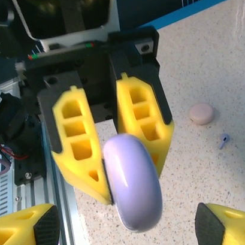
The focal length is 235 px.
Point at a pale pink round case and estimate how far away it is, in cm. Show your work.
Position in the image: (202, 114)
Opposite edges: (189, 114), (213, 114)
Apparent size = 213 - 189 = 24 px
Real size ≈ 4.7 cm
Depth = focal length * real size / apparent size = 235 * 4.7 / 24 = 46.0 cm
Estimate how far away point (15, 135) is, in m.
0.483
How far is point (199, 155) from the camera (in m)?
0.435
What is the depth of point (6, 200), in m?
0.486
